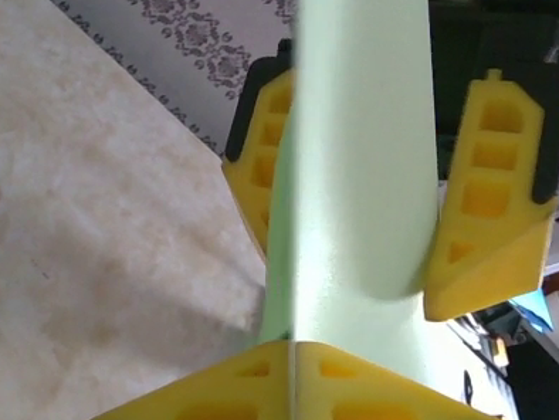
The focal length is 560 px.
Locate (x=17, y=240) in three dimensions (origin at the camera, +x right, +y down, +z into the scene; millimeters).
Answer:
(-208, 24, 450)

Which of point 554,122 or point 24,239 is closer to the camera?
point 554,122

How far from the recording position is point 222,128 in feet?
2.614

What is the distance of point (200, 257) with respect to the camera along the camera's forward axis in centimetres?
60.5

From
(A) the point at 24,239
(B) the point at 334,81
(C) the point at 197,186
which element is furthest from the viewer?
(C) the point at 197,186

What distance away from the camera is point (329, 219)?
0.115 m

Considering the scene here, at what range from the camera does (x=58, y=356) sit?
1.389 feet

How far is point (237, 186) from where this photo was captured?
6.28 inches

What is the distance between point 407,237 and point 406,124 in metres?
0.027

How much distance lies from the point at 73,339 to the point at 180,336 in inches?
4.31

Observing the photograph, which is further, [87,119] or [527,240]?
[87,119]

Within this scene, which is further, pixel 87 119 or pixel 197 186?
pixel 197 186

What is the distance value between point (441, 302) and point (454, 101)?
2.89 inches

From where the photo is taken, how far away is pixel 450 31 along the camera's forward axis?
161mm

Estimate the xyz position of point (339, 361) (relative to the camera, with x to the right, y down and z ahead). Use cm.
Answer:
(0.9, 2.2, 8.4)

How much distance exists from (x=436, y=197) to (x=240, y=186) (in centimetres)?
5.4

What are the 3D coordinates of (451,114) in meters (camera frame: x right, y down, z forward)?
(0.057, -0.032, 0.180)

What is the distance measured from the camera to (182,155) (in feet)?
2.245

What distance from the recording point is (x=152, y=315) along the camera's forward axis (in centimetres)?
51.2

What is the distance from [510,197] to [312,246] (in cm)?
5.5

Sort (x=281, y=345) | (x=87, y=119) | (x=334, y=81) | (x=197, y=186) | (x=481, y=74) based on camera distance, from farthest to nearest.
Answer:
(x=197, y=186) > (x=87, y=119) > (x=481, y=74) > (x=334, y=81) > (x=281, y=345)

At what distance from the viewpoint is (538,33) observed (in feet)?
0.487

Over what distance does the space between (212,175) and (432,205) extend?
58.9 cm
